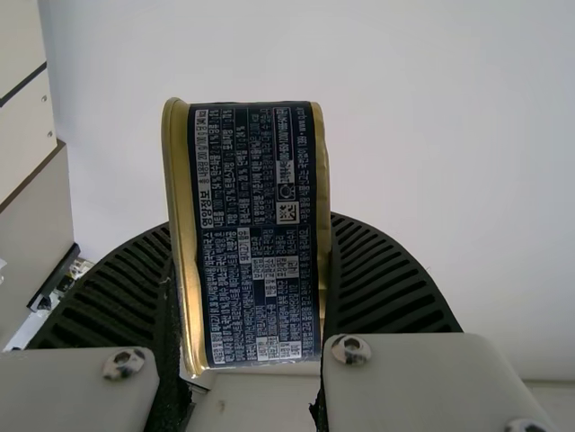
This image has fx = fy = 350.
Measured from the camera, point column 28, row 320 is 154.4 cm away.
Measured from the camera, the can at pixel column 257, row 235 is 10.4 cm away.
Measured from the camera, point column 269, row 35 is 53.8 cm away.
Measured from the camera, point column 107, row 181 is 102.7 cm away.
